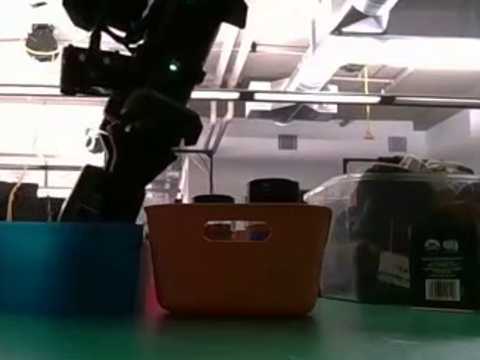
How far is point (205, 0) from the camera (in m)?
0.391
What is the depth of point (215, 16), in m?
0.400
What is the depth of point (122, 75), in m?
0.383
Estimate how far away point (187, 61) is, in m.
0.395
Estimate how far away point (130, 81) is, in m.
0.384
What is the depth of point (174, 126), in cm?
33.1
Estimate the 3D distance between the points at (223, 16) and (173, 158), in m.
0.137
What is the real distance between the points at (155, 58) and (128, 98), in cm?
8.5
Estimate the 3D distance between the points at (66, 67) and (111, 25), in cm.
7.6
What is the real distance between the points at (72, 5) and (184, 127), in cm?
17.9
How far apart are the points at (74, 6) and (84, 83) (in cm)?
9.0
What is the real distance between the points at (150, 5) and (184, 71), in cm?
7.6
